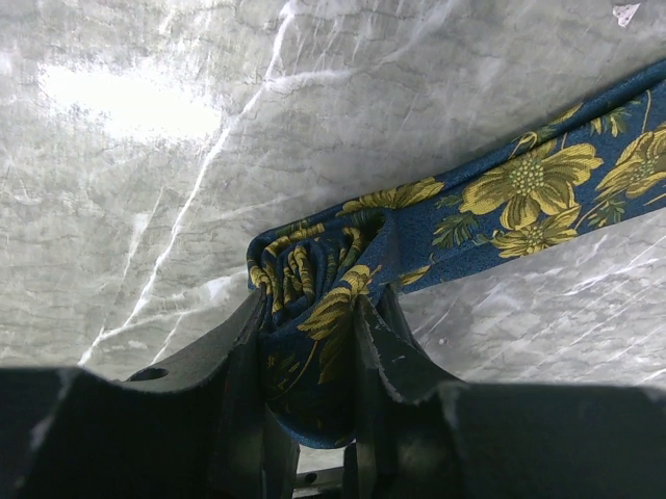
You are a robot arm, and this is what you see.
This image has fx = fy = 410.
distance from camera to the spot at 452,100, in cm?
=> 14.6 cm
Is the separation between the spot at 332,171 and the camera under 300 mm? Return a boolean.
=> true
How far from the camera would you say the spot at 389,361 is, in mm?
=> 86 mm
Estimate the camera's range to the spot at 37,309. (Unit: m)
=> 0.185 m
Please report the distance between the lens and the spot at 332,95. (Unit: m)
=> 0.142 m
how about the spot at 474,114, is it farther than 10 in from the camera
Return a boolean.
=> false
